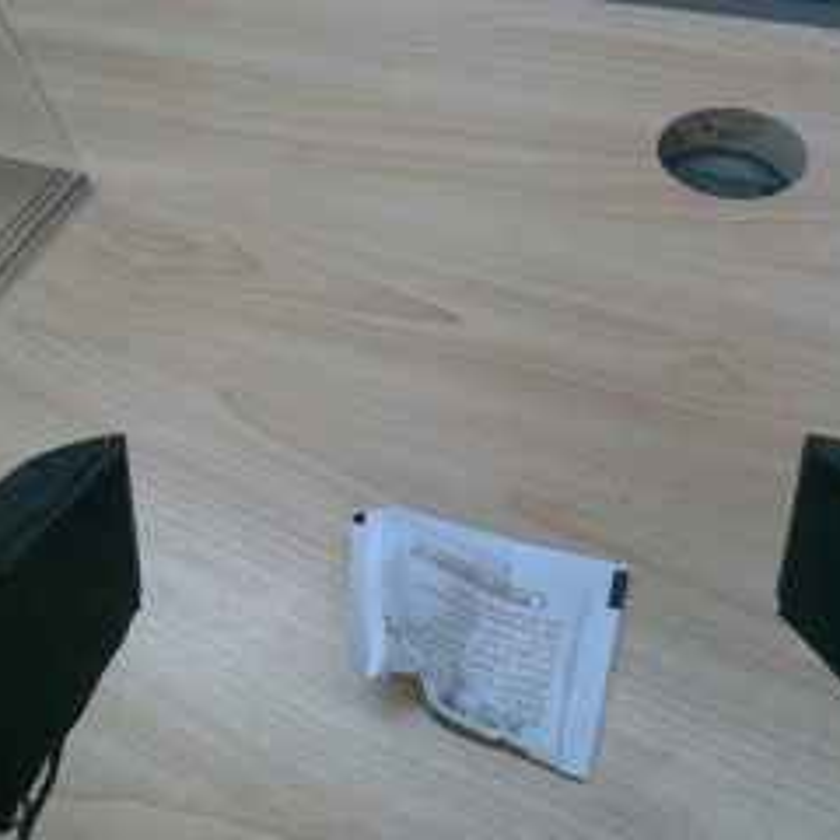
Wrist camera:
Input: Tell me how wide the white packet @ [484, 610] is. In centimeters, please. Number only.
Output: 6
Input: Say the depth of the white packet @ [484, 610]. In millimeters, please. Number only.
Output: 180
